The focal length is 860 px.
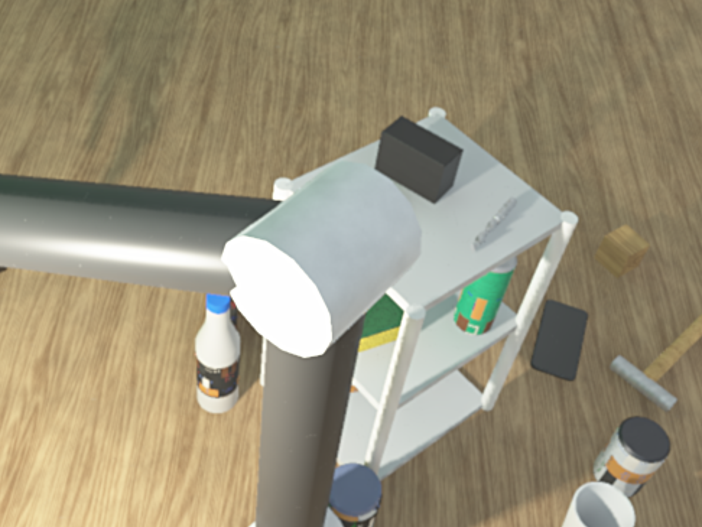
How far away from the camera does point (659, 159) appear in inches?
69.95

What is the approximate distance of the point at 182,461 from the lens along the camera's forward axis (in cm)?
119.6

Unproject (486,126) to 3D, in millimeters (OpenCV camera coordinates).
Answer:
(277, -281, 1781)

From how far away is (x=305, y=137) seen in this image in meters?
1.689

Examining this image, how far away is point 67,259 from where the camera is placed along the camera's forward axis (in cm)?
68.0

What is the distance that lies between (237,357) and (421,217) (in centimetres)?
35.5

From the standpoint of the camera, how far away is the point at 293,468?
2.648 ft

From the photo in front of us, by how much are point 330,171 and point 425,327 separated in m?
0.525

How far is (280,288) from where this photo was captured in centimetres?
60.2

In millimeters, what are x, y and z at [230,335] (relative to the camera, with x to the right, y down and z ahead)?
(-161, 96, 1147)

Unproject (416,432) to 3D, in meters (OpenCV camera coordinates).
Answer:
(0.096, 0.248, 1.259)

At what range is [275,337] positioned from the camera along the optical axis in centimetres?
64.5

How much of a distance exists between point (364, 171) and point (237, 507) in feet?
2.216

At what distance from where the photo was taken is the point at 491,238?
38.63 inches

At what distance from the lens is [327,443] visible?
78.8 centimetres

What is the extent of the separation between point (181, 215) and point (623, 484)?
0.840 m

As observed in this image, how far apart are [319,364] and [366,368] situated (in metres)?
0.404
